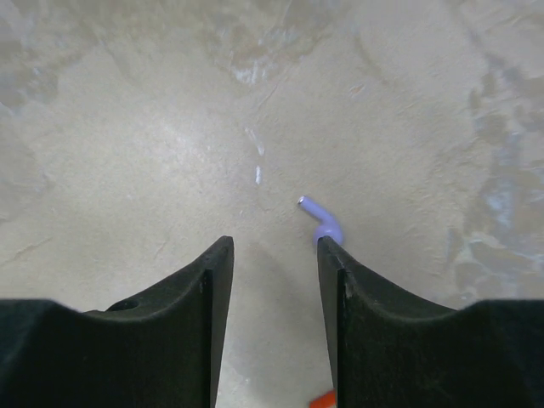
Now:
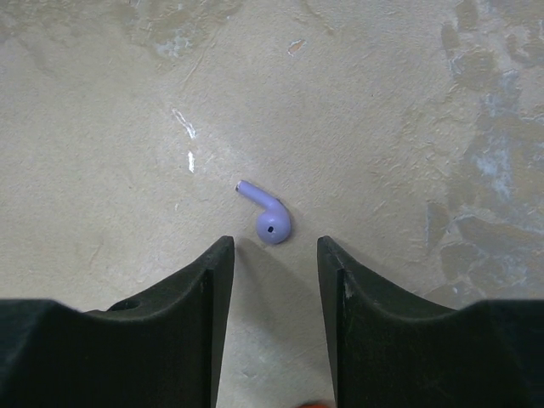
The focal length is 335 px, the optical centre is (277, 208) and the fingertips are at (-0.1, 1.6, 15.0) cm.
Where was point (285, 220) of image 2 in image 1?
[338, 232]
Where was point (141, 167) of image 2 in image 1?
[212, 175]
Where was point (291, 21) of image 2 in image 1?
[354, 69]
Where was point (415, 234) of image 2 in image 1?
[436, 251]
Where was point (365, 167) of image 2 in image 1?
[403, 194]
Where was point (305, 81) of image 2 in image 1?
[361, 119]
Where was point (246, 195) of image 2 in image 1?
[306, 209]
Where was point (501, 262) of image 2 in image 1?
[500, 278]
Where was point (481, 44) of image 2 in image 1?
[497, 108]
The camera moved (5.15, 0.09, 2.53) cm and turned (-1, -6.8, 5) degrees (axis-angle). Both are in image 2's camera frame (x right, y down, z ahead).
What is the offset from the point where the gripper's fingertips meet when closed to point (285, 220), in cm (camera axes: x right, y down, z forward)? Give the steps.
Match in image 1: (338, 232)
Lens distortion: small
Corrected for the turn = (338, 232) rotated by (1, 6.8, -5) degrees = (382, 219)
Shift in x = 382 − 285 = 97 px
Pixels from centre = 382 − 277 = 105 px
Depth = (focal length × move right − pixels from centre × move ahead) ÷ shift = (335 × 5.15 − 105 × 2.53) ÷ 97 = (1725.25 − 265.65) ÷ 97 = 1459.6 ÷ 97 = 15.0 cm
Right of the camera = (x − centre x) × depth ÷ focal length = (285 − 277) × 15.0 ÷ 335 = 0.4 cm
Down from the camera = (y − centre y) × depth ÷ focal length = (220 − 208) × 15.0 ÷ 335 = 0.5 cm
From the fingertips = (right, down, depth) − fingertips = (0.4, 0.5, 15.0) − (-0.1, 1.6, 15.0) = (0.5, -1.1, 0.0) cm
Between the fingers? maybe
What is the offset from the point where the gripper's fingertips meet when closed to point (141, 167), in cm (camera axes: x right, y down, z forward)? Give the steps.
Match in image 1: (212, 175)
Lens distortion: small
Corrected for the turn = (212, 175) rotated by (1, 6.8, -5) degrees = (250, 174)
Shift in x = 250 − 141 = 109 px
Pixels from centre = 250 − 277 = -27 px
Depth = (focal length × move right − pixels from centre × move ahead) ÷ shift = (335 × 5.15 − (-27) × 2.53) ÷ 109 = (1725.25 − (-68.31)) ÷ 109 = 1793.56 ÷ 109 = 16.5 cm
Right of the camera = (x − centre x) × depth ÷ focal length = (141 − 277) × 16.5 ÷ 335 = -6.7 cm
Down from the camera = (y − centre y) × depth ÷ focal length = (167 − 208) × 16.5 ÷ 335 = -2.0 cm
From the fingertips = (right, down, depth) − fingertips = (-6.7, -2.0, 16.5) − (-0.1, 1.6, 15.0) = (-6.6, -3.6, 1.5) cm
Between the fingers? no
